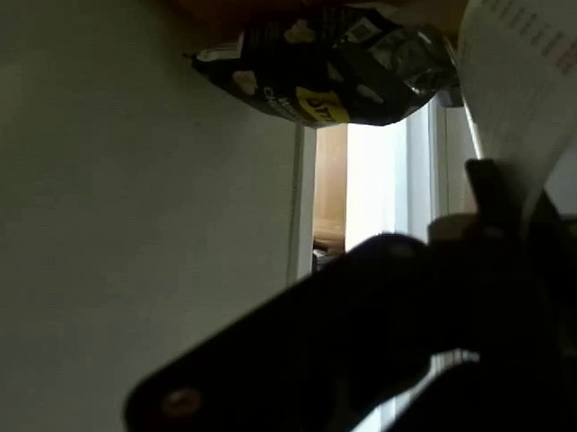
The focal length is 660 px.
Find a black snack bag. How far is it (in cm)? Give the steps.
Location: (329, 66)
Edge pixels: (323, 7), (326, 125)
Apparent size = √((326 − 323)² + (125 − 7)²) = 118 px
Physical size ≈ 7.9 cm
Distance from the camera = focal length × physical size / apparent size = 660 × 7.9 / 118 = 44.2 cm
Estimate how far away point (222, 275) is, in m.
0.478
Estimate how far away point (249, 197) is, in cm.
52.5
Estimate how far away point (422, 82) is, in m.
0.415
